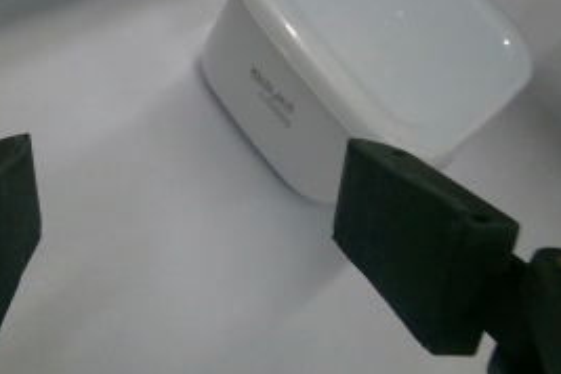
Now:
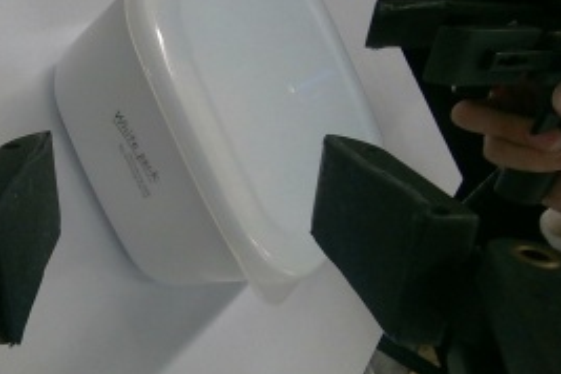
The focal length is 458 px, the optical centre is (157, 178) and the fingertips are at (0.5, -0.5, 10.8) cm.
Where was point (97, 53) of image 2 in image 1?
[228, 29]
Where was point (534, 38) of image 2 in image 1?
out of view
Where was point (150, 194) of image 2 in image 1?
[291, 123]
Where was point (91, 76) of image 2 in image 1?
[227, 48]
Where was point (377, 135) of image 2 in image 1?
[513, 31]
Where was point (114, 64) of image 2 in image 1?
[242, 32]
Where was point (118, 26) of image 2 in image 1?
[239, 7]
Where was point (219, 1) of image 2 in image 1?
out of view
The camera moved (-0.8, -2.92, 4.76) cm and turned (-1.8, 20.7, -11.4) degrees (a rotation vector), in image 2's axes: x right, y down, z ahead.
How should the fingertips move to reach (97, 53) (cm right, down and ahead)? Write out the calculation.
Same point in image 1: (228, 29)
Lens distortion: small
Corrected for the turn = (228, 29) rotated by (1.8, -20.7, 11.4) degrees = (92, 14)
Parallax in y = 14 − 53 = -39 px
Pixels from centre = 14 − 178 = -164 px
Depth = (focal length × move down − pixels from centre × move ahead) / parallax = (458 × (-2.92) − (-164) × 4.76) / (-39) = (-1337.36 − (-780.64)) / (-39) = -556.72 / (-39) = 14.3 cm
Right of the camera = (x − centre x) × depth / focal length = (97 − 157) × 14.3 / 458 = -1.9 cm
Down from the camera = (y − centre y) × depth / focal length = (53 − 178) × 14.3 / 458 = -3.9 cm
From the fingertips = (right, down, depth) − fingertips = (-1.9, -3.9, 14.3) − (0.5, -0.5, 10.8) = (-2.4, -3.4, 3.5) cm
If I closed now, would that point be between the fingertips? no
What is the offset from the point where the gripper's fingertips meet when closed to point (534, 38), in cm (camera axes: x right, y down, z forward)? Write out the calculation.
Same point in image 1: out of view, so can't triangulate
Estimated depth ≈ 18.7 cm
Right of the camera ≈ 15.6 cm
Down from the camera ≈ -5.8 cm
From the fingertips = (right, down, depth) − fingertips = (15.6, -5.8, 18.7) − (0.5, -0.5, 10.8) = (15.1, -5.3, 7.9) cm
If I closed now, would that point be between the fingertips? no
